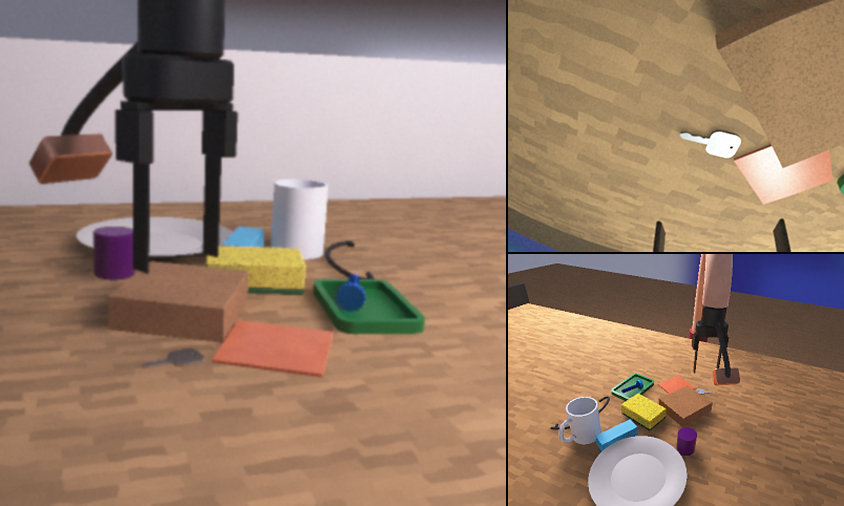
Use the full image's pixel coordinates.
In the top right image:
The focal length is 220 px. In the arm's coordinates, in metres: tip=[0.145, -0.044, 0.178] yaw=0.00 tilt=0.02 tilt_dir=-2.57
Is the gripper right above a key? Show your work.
Key: pixel (716, 142)
Spot straight below the gripper: (717, 140)
Gap right in the picture ≈ -0.001 m
Gap up in the picture ≈ -0.002 m
Picture right, in the arm's axes = (cos(yaw), sin(yaw)) = (cos(0.00), sin(0.00)) = (1.000, 0.000)
Picture up, in the arm's axes = (-sin(yaw), cos(yaw)) = (0.000, 1.000)
Move = gap right · picture right + gap up · picture up = -0.001 · (1.000, 0.000) + (-0.002) · (0.000, 1.000) = (-0.001, -0.002) m
Goal = tip + move = (0.145, -0.044) + (-0.001, -0.002) = (0.144, -0.046) m
Distance to move = √((-0.001)² + (-0.002)²) = 0.002 m
Lined up (within 0.02 m)? 0.002 < 0.02, so yes
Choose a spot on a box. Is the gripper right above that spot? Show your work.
Box: pixel (818, 71)
Spot straight below the gripper: (717, 140)
Gap right in the picture ≈ 0.054 m
Gap up in the picture ≈ 0.080 m
Picture right, in the arm's axes = (cos(yaw), sin(yaw)) = (cos(0.00), sin(0.00)) = (1.000, 0.000)
Picture up, in the arm's axes = (-sin(yaw), cos(yaw)) = (0.000, 1.000)
Move = gap right · picture right + gap up · picture up = 0.054 · (1.000, 0.000) + 0.080 · (0.000, 1.000) = (0.054, 0.080) m
Goal = tip + move = (0.145, -0.044) + (0.054, 0.080) = (0.199, 0.036) m
Distance to move = √(0.054² + 0.080²) = 0.097 m
Lined up (within 0.02 m)? 0.097 ≥ 0.02, so no
